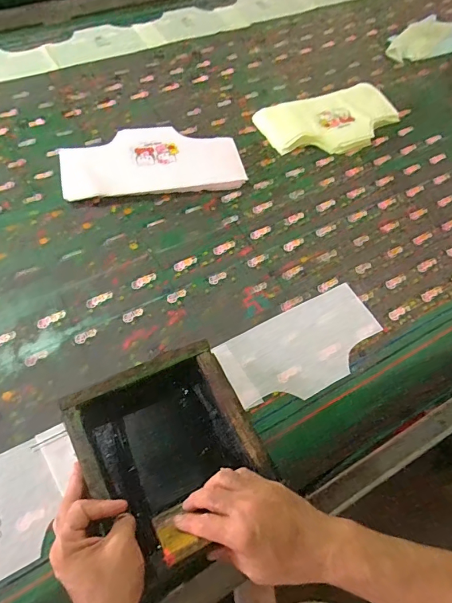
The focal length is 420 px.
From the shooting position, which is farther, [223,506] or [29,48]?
[29,48]

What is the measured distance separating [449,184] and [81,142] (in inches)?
30.05

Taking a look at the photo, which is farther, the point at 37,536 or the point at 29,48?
the point at 29,48

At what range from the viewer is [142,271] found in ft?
2.30

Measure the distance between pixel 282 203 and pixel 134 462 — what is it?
545 mm

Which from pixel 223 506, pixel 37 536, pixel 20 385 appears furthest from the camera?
pixel 20 385

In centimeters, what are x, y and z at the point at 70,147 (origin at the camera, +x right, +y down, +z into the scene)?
(-30.8, -30.2, 86.1)

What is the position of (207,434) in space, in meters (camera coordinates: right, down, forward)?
(-0.025, 0.182, 0.554)

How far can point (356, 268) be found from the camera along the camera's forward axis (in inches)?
29.02

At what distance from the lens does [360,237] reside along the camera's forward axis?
0.79 metres

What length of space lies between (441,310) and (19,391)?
0.67m

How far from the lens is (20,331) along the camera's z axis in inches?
24.59

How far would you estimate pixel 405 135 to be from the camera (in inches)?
37.92

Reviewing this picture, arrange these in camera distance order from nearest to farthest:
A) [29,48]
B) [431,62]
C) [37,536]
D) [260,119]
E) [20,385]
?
[37,536] → [20,385] → [260,119] → [29,48] → [431,62]

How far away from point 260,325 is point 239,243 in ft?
0.56

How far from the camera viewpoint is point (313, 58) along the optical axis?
3.658 feet

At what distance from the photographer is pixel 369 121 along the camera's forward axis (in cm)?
96.6

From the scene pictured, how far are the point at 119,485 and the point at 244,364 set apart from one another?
23.8cm

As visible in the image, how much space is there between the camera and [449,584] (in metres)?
0.34

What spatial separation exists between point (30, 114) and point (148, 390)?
0.69m

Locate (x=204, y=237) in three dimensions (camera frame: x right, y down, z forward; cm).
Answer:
(-3.8, -11.1, 74.9)

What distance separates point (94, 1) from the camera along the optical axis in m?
1.27

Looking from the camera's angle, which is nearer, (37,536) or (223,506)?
(223,506)
